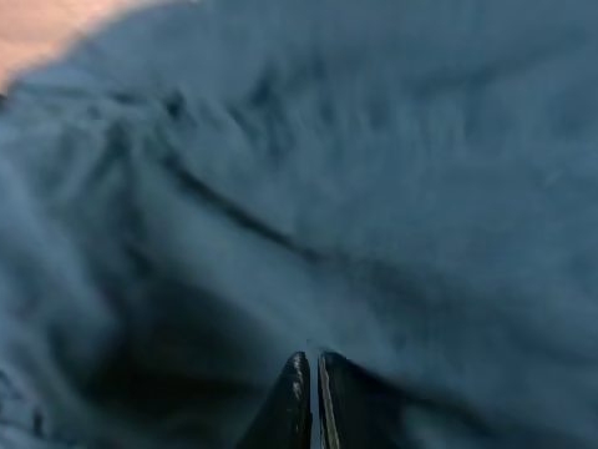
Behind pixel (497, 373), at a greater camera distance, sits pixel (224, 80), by 0.043 meters.
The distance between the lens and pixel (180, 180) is 0.152 meters.
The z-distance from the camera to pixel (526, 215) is 0.092 meters.
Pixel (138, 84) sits 0.163 meters from the camera.
